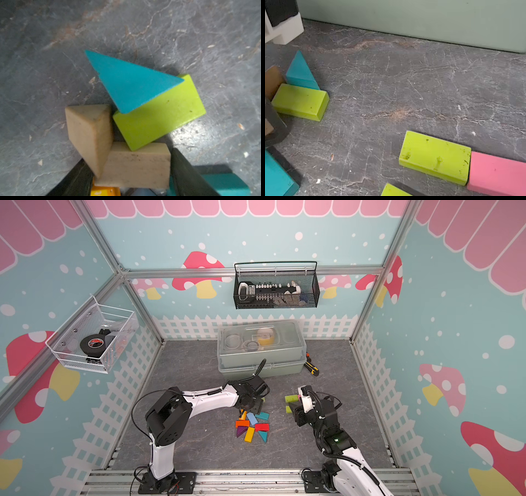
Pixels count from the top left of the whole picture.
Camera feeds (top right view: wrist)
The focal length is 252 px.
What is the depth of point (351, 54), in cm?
34.1
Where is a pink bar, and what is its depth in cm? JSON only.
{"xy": [508, 180], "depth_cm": 20.9}
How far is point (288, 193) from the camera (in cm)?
23.3
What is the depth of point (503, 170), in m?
0.214
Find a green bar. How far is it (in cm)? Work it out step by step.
Location: (435, 155)
Edges: (402, 148), (469, 167)
Size in pixels = √((469 − 402)² + (167 − 148)²) = 70 px
Physical size ≈ 6.1 cm
Distance = focal length × physical size / size in pixels = 252 × 6.1 / 70 = 22.0 cm
